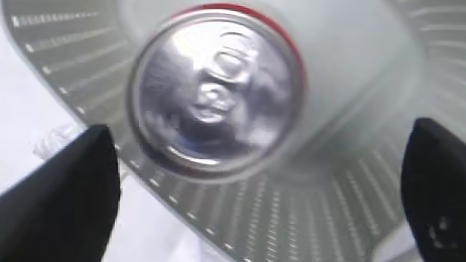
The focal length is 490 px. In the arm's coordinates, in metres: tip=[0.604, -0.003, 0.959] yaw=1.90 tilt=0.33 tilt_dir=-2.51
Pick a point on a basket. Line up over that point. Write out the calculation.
Basket: pixel (448, 27)
Spot straight below the gripper: (289, 70)
Error right in the picture ~ 0.079 m
Error up in the picture ~ 0.027 m
Picture right, in the arm's axes = (cos(yaw), sin(yaw)) = (cos(1.90), sin(1.90)) = (-0.323, 0.946)
Picture up, in the arm's axes = (-sin(yaw), cos(yaw)) = (-0.946, -0.323)
Move = error right * picture right + error up * picture up = 0.079 * (-0.323, 0.946) + 0.027 * (-0.946, -0.323) = (-0.051, 0.066) m
Goal = tip + move = (0.604, -0.003) + (-0.051, 0.066) = (0.553, 0.063) m
Distance to move = sqrt((-0.051)**2 + 0.066**2) = 0.083 m
Lined up before the move (within 0.02 m)? 0.083 >= 0.02, so no
